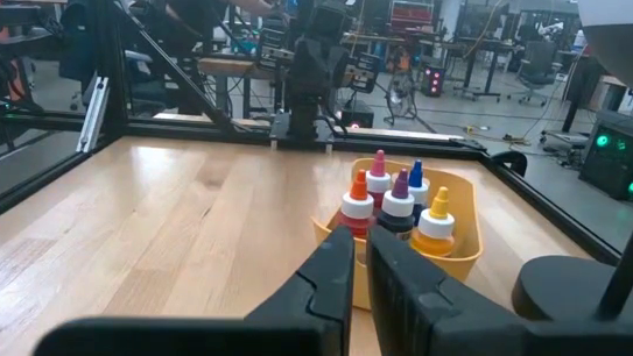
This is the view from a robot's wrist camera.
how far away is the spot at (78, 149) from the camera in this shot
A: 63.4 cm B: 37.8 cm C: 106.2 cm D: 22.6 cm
A
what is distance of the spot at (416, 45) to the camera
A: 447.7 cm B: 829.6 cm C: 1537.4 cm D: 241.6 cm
A
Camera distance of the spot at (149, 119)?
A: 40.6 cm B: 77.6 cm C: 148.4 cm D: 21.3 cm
B
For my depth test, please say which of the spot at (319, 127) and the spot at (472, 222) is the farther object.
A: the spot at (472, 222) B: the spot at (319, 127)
B
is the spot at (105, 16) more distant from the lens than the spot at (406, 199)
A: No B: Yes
B
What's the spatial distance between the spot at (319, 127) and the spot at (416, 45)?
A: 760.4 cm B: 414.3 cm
B
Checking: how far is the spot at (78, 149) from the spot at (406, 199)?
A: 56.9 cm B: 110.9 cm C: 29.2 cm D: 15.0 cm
A
